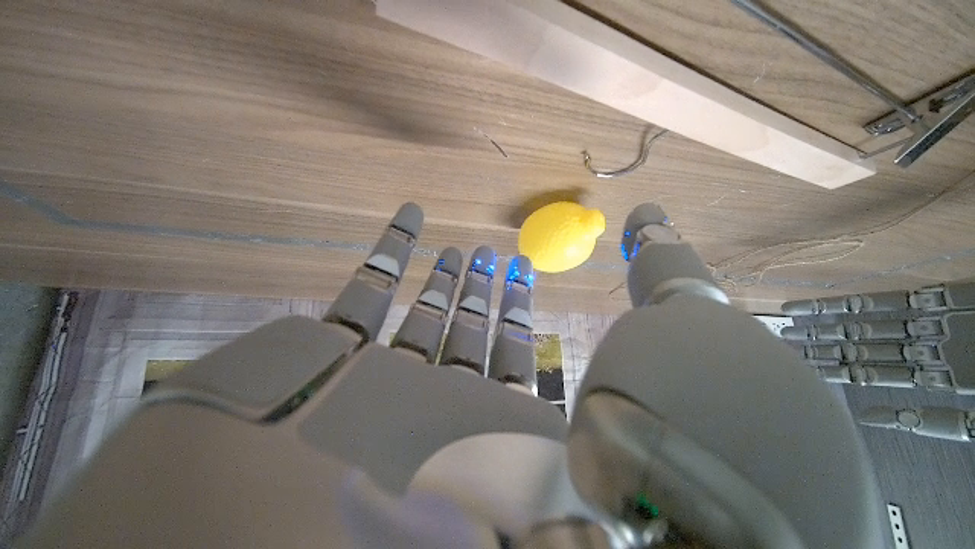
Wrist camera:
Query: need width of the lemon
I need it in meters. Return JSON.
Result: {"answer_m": 0.067}
